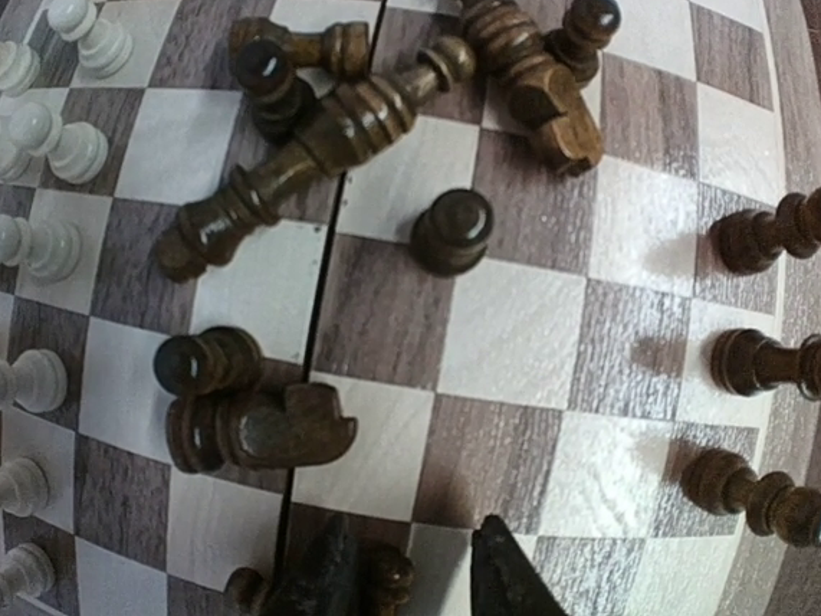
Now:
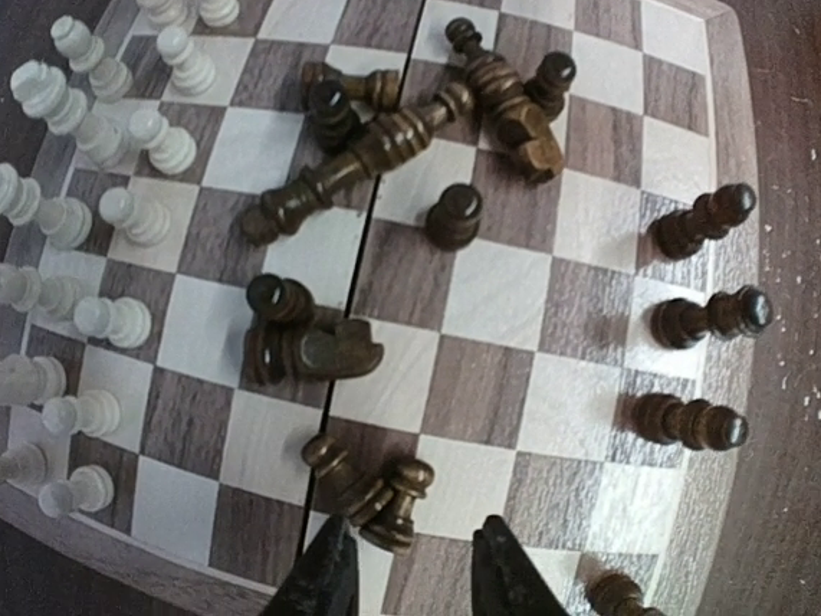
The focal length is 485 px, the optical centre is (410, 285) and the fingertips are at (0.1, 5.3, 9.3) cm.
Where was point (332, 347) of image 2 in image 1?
[282, 429]
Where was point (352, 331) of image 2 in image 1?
[311, 405]
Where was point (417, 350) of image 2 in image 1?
[405, 416]
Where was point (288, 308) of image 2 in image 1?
[216, 378]
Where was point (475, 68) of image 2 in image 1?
[475, 16]
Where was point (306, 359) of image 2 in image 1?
[248, 446]
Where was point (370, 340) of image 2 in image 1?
[337, 414]
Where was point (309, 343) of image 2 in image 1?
[251, 424]
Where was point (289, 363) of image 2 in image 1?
[226, 450]
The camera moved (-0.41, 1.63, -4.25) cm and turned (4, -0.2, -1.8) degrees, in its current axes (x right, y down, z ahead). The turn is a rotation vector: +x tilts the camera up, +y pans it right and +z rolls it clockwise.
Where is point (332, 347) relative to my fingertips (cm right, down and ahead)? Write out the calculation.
Match in image 1: (282, 429)
Lens distortion: small
Corrected for the turn = (282, 429) rotated by (-4, 0.2, 1.8) degrees = (276, 462)
Disparity in y = 462 − 347 = 115 px
Pixels from centre = 462 − 285 = 177 px
Depth = (focal length × move down − pixels from centre × move ahead) / disparity = (485 × 1.63 − 177 × (-4.25)) / 115 = (790.55 − (-752.25)) / 115 = 1542.8 / 115 = 13.4 cm
Right of the camera = (x − centre x) × depth / focal length = (332 − 410) × 13.4 / 485 = -2.2 cm
Down from the camera = (y − centre y) × depth / focal length = (347 − 285) × 13.4 / 485 = 1.7 cm
Offset = (right, down, depth) − fingertips = (-2.2, 1.7, 13.4) − (0.1, 5.3, 9.3) = (-2.3, -3.6, 4.1) cm
Between the fingers? no
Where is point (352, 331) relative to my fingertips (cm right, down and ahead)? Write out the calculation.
Match in image 1: (311, 405)
Lens distortion: small
Corrected for the turn = (311, 405) rotated by (-4, 0.2, 1.8) degrees = (306, 438)
Disparity in y = 438 − 331 = 107 px
Pixels from centre = 438 − 285 = 153 px
Depth = (focal length × move down − pixels from centre × move ahead) / disparity = (485 × 1.63 − 153 × (-4.25)) / 107 = (790.55 − (-650.25)) / 107 = 1440.8 / 107 = 13.5 cm
Right of the camera = (x − centre x) × depth / focal length = (352 − 410) × 13.5 / 485 = -1.6 cm
Down from the camera = (y − centre y) × depth / focal length = (331 − 285) × 13.5 / 485 = 1.3 cm
Offset = (right, down, depth) − fingertips = (-1.6, 1.3, 13.5) − (0.1, 5.3, 9.3) = (-1.7, -4.0, 4.2) cm
Between the fingers? no
